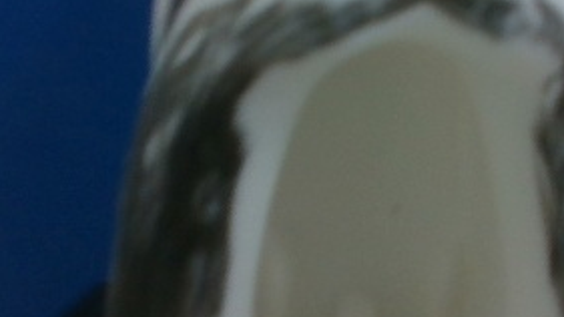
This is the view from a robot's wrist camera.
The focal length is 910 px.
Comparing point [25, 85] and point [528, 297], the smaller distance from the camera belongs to point [528, 297].
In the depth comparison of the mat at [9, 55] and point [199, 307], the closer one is point [199, 307].
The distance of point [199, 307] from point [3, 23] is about 7.0 cm.
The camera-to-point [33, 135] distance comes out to 14.1 cm.
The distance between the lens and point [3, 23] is 13.6 cm.
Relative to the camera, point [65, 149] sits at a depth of 14.2 cm.
